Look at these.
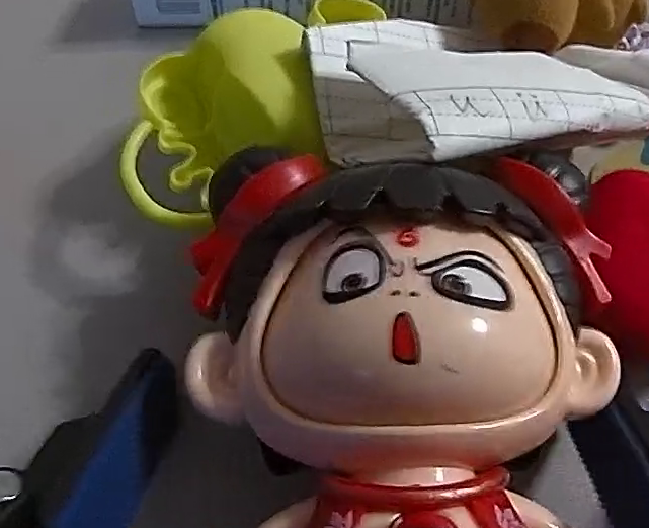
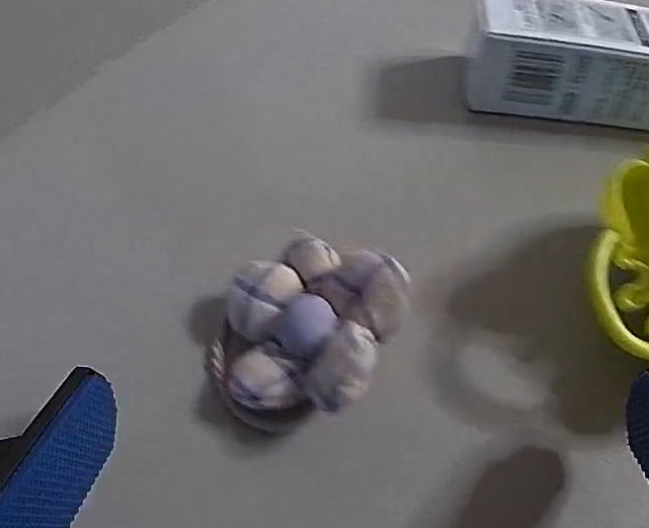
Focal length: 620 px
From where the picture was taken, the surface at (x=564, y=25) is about 15 centimeters away.
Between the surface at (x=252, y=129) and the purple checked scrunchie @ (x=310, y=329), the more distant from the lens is the surface at (x=252, y=129).
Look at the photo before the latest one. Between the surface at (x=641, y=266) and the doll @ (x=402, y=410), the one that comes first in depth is the doll @ (x=402, y=410).
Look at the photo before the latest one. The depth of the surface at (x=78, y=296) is 14 centimeters.
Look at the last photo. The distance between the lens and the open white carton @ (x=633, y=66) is 15 centimeters.
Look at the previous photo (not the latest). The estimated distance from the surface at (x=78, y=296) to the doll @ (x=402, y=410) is 9 centimeters.
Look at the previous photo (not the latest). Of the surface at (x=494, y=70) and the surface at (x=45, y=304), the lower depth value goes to the surface at (x=494, y=70).
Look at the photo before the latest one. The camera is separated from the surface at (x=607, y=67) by 12 centimeters.
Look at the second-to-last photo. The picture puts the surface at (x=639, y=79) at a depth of 12 centimeters.
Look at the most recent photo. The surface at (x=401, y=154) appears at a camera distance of 16 centimeters.
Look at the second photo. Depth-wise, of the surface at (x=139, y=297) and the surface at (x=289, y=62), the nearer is the surface at (x=139, y=297).
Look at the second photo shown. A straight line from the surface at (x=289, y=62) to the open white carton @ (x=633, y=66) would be 10 centimeters long.
